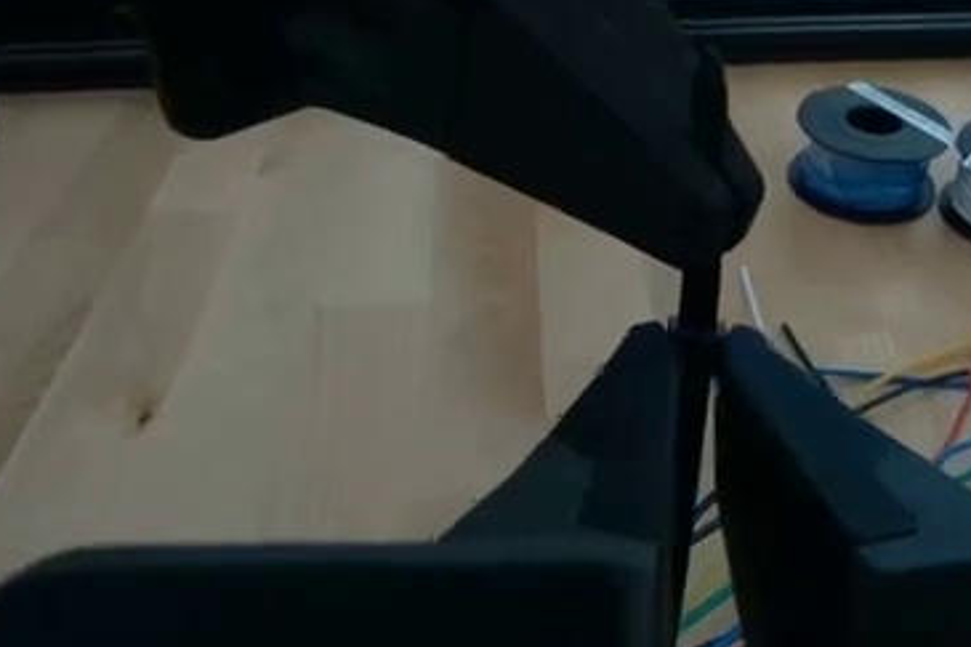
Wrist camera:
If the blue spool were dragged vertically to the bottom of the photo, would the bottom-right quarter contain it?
Yes

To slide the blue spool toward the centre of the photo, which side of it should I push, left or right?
Right

